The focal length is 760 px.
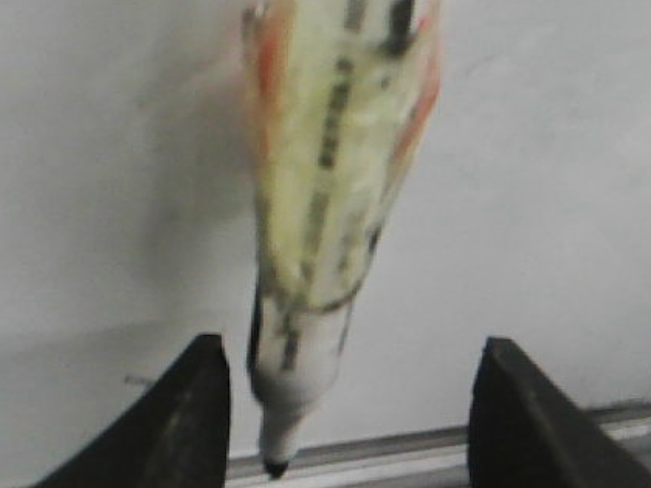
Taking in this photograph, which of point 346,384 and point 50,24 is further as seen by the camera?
point 346,384

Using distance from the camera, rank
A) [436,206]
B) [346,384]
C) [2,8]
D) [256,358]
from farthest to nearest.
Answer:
[346,384] → [436,206] → [256,358] → [2,8]

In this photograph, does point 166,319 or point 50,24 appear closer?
point 50,24

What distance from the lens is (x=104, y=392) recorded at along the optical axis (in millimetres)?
139

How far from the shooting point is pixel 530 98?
0.429 ft

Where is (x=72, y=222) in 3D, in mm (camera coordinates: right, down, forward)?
(-37, -3, 113)

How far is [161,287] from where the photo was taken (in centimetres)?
12.8

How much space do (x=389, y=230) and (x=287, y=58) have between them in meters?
0.06

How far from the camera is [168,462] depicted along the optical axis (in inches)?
3.19

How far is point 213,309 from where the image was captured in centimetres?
13.5

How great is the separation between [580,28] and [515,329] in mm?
77

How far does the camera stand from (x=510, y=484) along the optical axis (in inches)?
3.76

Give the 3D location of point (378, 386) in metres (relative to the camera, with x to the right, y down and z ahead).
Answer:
(0.012, 0.031, 0.171)

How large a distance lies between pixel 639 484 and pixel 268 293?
0.168 ft

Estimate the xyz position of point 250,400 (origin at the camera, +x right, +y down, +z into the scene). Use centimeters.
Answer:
(-1.5, 3.1, 15.8)

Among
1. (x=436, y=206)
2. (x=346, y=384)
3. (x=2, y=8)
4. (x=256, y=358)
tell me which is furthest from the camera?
(x=346, y=384)

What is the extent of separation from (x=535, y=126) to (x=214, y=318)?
0.219ft

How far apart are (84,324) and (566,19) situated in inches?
3.66

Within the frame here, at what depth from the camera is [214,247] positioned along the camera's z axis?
12.6 centimetres

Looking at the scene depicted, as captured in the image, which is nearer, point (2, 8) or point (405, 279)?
point (2, 8)

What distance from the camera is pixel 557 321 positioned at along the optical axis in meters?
0.18

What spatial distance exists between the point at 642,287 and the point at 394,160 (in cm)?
11.5

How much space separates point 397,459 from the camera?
190 millimetres
